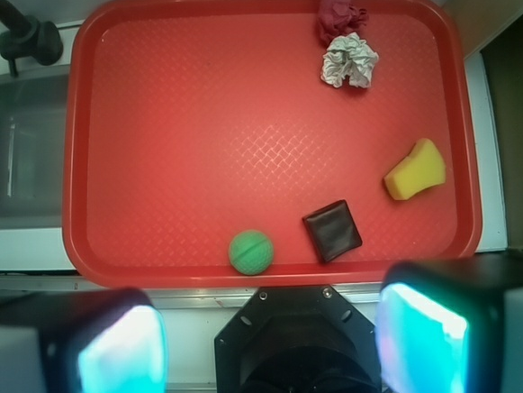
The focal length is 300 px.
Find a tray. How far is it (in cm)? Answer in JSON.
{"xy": [224, 124], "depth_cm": 29.3}
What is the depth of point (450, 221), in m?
0.290
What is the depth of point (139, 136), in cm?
29.0
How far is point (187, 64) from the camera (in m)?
0.299
